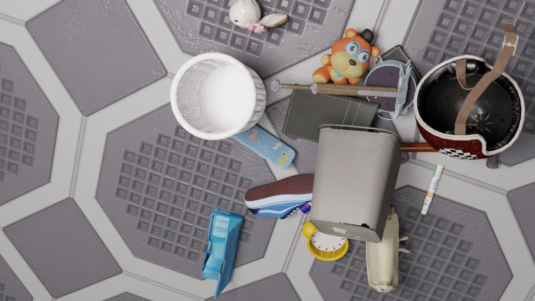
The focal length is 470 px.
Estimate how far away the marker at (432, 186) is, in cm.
123.8
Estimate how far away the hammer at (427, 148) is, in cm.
118.4
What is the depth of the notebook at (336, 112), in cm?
117.4
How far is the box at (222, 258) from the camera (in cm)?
133.2
